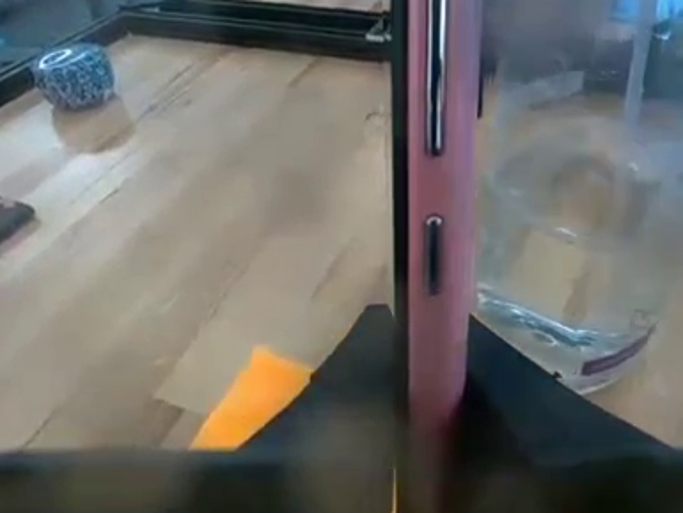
I want to know how far the surface at (316, 418) is from the camera. Answer: roughly 65 mm
depth from camera for the surface at (554, 407) Answer: roughly 67 mm
The surface at (350, 0) and the surface at (428, 341): which one is nearer to the camera? Answer: the surface at (428, 341)
Is it the surface at (566, 190) or the surface at (341, 403) that's farther from the camera? Answer: the surface at (566, 190)
Not the pixel distance, the real one: how far is the surface at (428, 341) from the surface at (151, 416)? Answer: roughly 235 mm
The surface at (151, 416) — depth? Answer: roughly 276 mm
distance the surface at (554, 407) and the surface at (566, 190) Answer: roughly 348 mm
